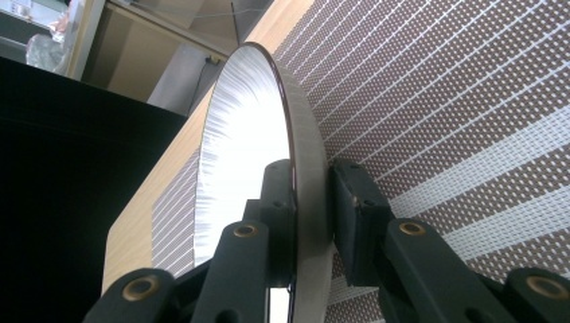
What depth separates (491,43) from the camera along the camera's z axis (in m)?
0.117

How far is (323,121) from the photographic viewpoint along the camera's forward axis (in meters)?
0.182

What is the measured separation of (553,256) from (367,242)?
0.067 metres

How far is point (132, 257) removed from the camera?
0.434m

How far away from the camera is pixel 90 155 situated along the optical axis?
1.311m

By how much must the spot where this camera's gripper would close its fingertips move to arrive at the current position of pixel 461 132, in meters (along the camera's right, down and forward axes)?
(0.064, -0.018, 0.008)

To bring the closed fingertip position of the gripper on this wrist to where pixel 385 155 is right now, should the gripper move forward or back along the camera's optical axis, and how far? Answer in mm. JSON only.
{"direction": "forward", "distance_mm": 33}

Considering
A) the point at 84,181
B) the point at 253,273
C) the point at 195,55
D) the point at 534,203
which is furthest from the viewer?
the point at 195,55

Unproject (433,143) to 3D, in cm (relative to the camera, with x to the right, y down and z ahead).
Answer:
(6.5, -0.8, 12.8)

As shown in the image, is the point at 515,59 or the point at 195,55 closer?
the point at 515,59

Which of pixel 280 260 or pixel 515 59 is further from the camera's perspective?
pixel 515 59

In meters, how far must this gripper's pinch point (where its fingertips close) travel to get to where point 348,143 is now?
0.061

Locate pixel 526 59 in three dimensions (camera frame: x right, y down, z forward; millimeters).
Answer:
(90, -38, 107)

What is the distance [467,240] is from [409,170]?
0.037 metres

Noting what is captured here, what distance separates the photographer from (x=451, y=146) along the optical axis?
0.122 metres

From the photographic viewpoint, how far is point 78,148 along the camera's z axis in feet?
4.219

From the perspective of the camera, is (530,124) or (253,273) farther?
(530,124)

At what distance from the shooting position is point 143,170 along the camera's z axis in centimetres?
140.7

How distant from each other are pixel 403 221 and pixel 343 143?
97 mm

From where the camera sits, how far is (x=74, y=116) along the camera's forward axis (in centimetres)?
124.8

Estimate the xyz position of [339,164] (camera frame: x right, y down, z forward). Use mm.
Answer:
(19, 1, 99)

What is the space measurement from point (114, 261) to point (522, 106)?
1.922 ft

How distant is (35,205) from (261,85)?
1.464m

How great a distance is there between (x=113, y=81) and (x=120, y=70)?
0.288 feet

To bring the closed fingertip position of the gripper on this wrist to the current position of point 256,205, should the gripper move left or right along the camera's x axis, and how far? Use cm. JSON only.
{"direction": "left", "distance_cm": 1.7}

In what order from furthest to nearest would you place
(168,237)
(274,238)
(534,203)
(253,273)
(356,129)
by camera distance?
(168,237)
(356,129)
(534,203)
(274,238)
(253,273)

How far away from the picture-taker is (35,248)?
1.186 metres
